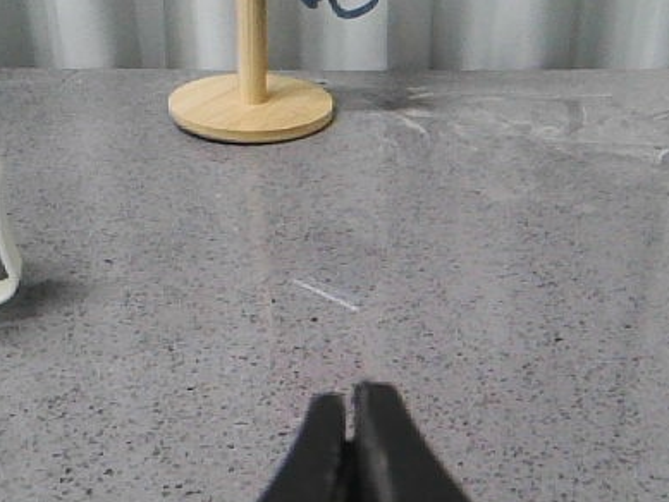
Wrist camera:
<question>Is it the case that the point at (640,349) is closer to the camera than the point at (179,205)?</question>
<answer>yes</answer>
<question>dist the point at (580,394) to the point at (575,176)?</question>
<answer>23.6 cm</answer>
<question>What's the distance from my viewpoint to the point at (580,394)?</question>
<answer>34.3 cm</answer>
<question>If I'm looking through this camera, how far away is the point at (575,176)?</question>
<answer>54.5 cm</answer>
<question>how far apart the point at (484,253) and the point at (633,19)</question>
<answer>42.1 cm</answer>
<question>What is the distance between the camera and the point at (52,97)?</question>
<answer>69.7 cm</answer>
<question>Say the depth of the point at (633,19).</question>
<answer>76.0 cm</answer>
